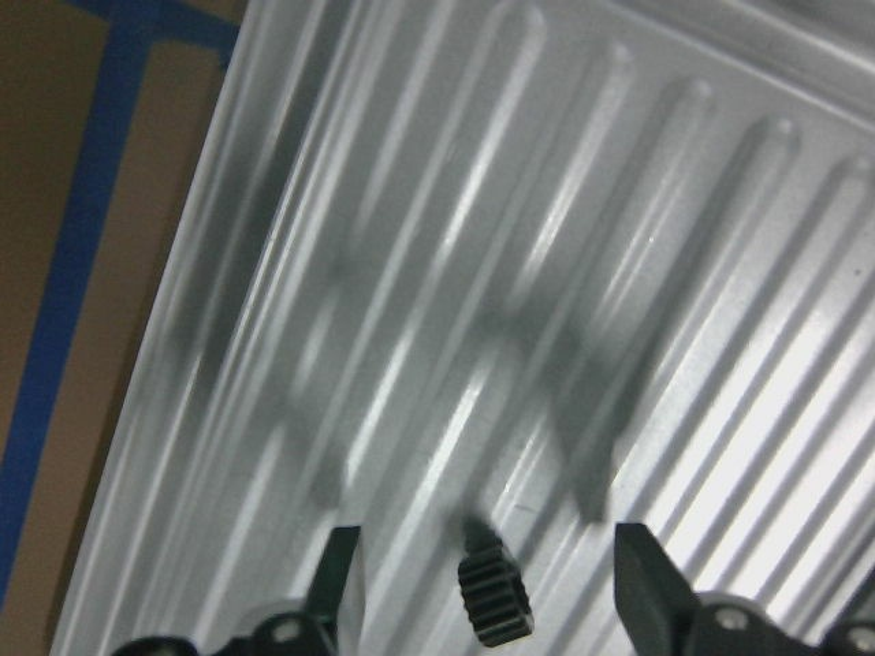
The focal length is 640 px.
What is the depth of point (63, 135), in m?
0.146
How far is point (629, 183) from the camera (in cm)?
14.0
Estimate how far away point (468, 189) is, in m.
0.142
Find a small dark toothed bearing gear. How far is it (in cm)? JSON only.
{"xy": [490, 580], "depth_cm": 15.1}
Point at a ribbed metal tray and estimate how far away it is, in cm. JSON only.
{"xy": [521, 265], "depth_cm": 14.6}
